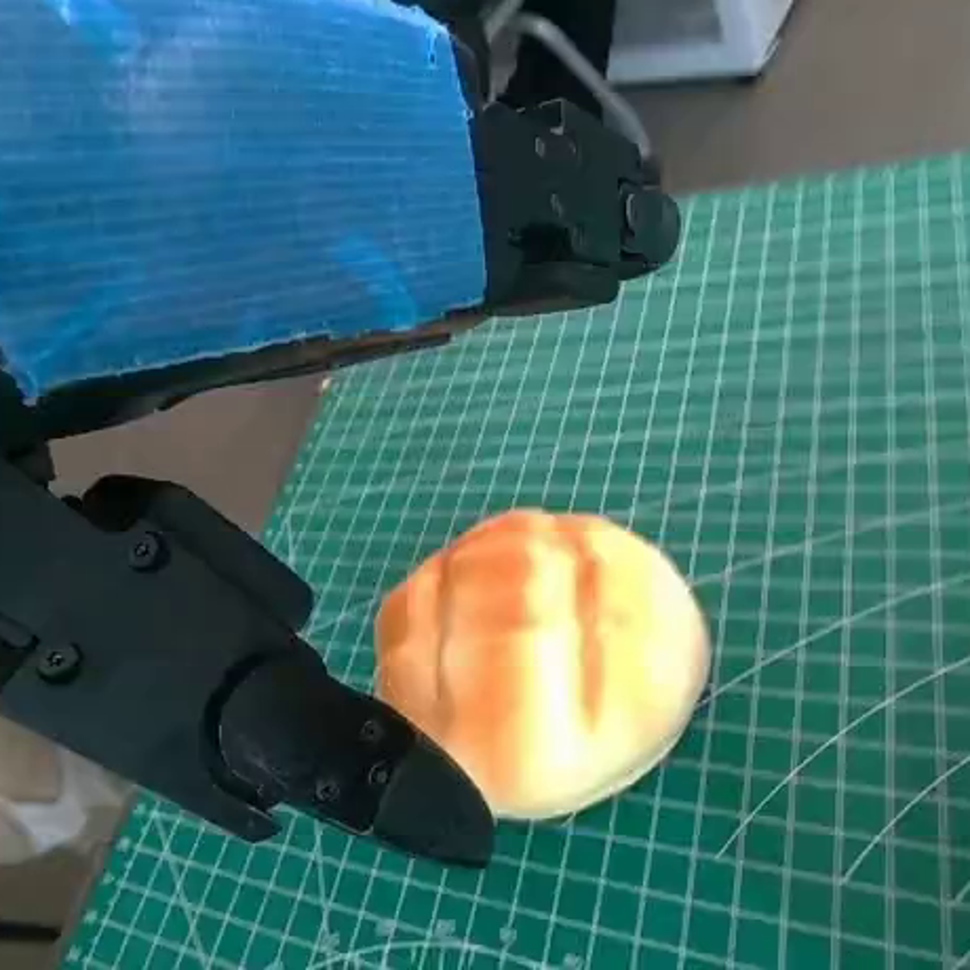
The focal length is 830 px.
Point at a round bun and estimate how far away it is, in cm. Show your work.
Pixel: (540, 658)
Endpoints: (445, 547), (657, 762)
Apparent size = √((657 − 445)² + (762 − 547)²) = 302 px
Real size ≈ 6.9 cm
Depth = focal length × real size / apparent size = 830 × 6.9 / 302 = 19.0 cm
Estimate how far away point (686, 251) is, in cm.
30.2
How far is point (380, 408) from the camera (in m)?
0.318
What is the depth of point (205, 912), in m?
0.221
